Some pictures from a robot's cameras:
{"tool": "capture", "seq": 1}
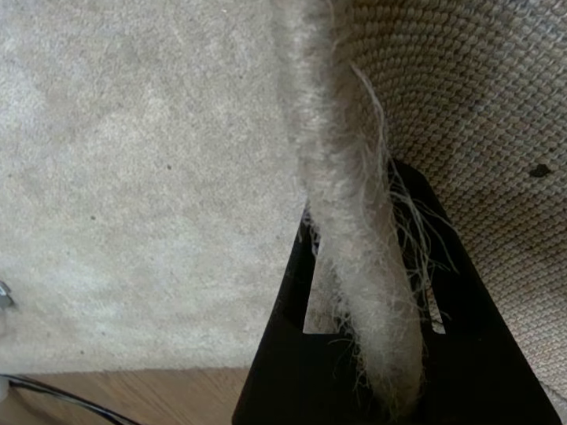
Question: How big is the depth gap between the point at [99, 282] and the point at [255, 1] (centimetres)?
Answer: 24.6

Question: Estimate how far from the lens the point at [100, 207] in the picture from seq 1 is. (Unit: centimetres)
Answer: 42.9

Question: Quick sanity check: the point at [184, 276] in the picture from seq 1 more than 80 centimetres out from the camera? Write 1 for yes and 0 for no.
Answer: 0

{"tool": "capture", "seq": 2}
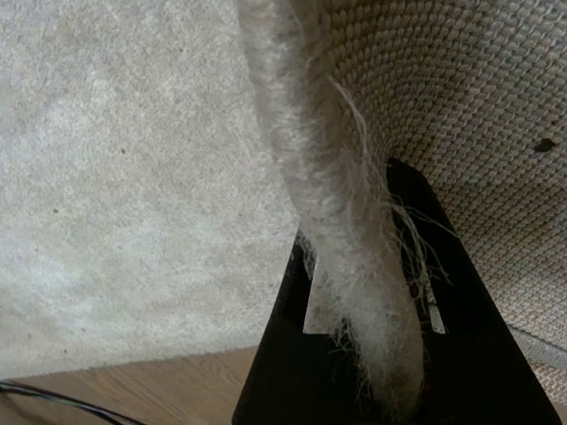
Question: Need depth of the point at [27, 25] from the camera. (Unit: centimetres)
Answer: 31.1

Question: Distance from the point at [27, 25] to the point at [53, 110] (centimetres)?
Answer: 6.1

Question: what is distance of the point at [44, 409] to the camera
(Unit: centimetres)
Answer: 83.9

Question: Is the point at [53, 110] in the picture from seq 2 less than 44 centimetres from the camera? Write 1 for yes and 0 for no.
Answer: 1

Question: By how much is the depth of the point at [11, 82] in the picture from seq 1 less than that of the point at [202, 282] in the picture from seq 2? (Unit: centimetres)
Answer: 9.6

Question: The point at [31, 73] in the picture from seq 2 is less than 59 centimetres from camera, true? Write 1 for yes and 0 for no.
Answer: 1

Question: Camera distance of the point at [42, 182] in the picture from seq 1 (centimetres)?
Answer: 43.1

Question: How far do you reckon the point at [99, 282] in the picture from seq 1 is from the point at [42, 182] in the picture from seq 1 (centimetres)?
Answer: 12.5

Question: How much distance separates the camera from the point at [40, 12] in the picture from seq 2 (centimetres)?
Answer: 30.2

